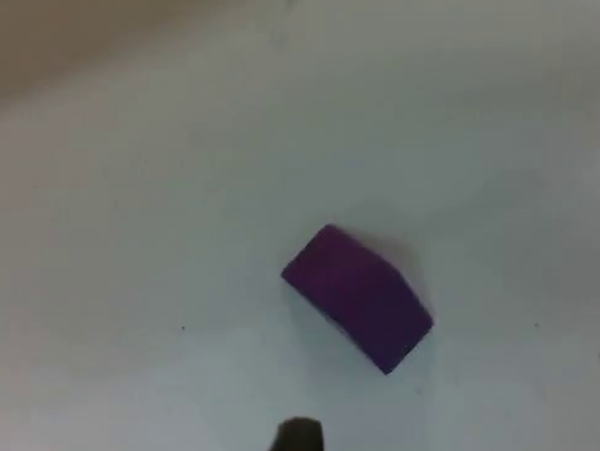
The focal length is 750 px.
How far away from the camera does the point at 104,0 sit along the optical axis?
30.8 cm

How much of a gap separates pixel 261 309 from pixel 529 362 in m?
0.112

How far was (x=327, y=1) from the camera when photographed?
0.318 m

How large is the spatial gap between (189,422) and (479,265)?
133 millimetres

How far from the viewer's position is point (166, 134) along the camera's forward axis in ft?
0.994

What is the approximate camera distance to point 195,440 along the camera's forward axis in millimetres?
287

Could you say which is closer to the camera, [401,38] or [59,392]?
[59,392]

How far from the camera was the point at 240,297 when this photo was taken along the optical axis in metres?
0.297

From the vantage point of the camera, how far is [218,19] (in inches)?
12.29

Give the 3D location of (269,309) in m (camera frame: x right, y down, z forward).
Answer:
(-0.012, 0.034, 0.297)

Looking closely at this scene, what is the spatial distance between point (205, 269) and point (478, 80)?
140 mm

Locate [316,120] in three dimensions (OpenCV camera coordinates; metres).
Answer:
(0.007, -0.043, 0.311)

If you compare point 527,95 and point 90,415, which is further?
point 527,95

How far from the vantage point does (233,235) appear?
300 mm

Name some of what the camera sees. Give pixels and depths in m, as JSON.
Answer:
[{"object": "purple block", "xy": [359, 300], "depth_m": 0.286}]

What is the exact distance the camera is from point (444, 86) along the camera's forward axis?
0.318 meters

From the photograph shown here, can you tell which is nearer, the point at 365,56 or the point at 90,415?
the point at 90,415

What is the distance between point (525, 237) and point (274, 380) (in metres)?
0.120
